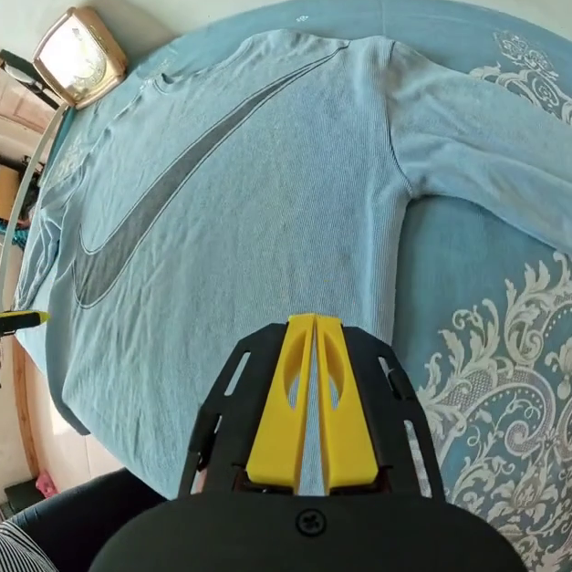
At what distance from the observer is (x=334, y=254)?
0.266 meters

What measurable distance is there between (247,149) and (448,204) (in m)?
0.269

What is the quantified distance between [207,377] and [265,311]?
0.112m

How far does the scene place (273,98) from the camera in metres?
0.342

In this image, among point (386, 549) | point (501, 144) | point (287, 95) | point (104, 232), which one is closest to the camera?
point (386, 549)

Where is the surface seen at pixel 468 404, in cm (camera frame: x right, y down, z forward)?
(17.9, 11.1, 19.1)

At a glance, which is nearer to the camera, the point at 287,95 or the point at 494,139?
the point at 494,139

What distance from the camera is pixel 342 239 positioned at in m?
0.266

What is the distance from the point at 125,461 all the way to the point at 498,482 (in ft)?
1.820

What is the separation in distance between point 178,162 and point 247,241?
0.725 ft

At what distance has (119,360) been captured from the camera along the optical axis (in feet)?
1.210

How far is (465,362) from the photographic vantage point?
0.660 feet

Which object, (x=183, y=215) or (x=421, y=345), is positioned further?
(x=183, y=215)

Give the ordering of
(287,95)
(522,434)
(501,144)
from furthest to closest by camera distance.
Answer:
(287,95) > (501,144) > (522,434)

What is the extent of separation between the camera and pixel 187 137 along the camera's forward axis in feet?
1.300

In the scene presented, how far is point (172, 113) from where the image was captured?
431mm

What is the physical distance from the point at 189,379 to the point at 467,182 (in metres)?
0.399

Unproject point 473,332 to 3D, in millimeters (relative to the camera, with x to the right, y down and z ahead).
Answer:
(182, 40, 203)

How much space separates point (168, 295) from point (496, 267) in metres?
0.402

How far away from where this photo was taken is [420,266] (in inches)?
9.24

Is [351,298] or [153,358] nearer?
[351,298]

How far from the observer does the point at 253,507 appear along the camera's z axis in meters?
0.041

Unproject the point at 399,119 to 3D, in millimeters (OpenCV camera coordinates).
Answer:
(130, -208, 262)
